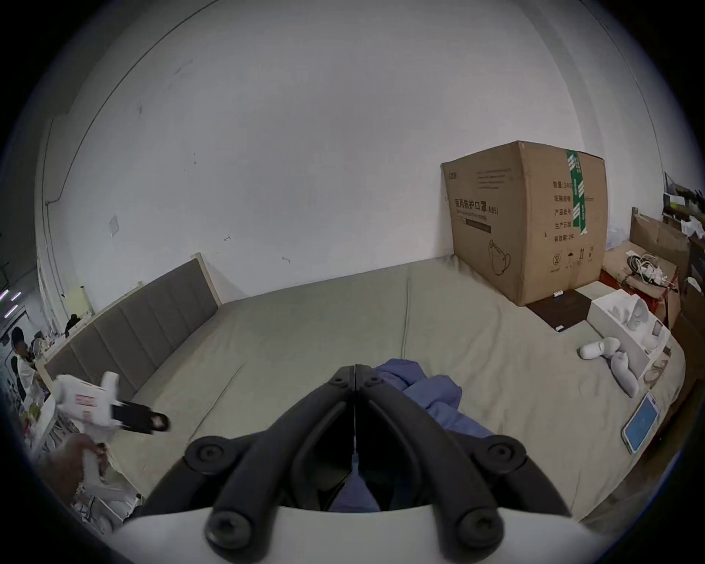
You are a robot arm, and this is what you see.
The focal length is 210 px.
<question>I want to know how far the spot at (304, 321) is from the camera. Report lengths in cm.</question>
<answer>77.8 centimetres.</answer>
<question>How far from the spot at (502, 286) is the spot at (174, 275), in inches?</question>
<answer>61.3 inches.</answer>
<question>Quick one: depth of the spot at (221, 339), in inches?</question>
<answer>30.8 inches.</answer>
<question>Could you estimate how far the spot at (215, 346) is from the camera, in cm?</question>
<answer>73.7 centimetres.</answer>
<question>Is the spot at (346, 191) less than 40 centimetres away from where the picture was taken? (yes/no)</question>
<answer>No.</answer>
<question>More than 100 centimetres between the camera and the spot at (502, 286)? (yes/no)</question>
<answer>No.</answer>
